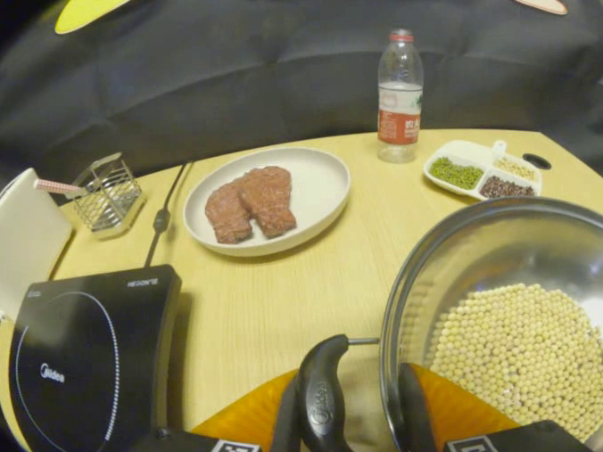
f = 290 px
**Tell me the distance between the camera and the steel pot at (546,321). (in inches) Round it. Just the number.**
6

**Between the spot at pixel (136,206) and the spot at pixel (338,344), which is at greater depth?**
spot at pixel (136,206)

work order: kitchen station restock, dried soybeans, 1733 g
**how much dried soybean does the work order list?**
the work order lists 1733 g of dried soybeans.

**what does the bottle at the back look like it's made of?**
clear plastic

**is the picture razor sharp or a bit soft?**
a bit soft and grainy

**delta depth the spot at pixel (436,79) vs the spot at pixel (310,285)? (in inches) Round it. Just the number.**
6

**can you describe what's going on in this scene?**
a gripper with orange fingers is at the edge of a shiny metal pot holding lots of pale yellow beans, on a light wood table. around it there's a plate with two brown pieces that look like meat, a plastic bottle, a small divided dish of beans, a wire basket and a black midea cooktop. a dark sheet hangs behind the table.

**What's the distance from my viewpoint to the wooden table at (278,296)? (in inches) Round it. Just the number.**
10

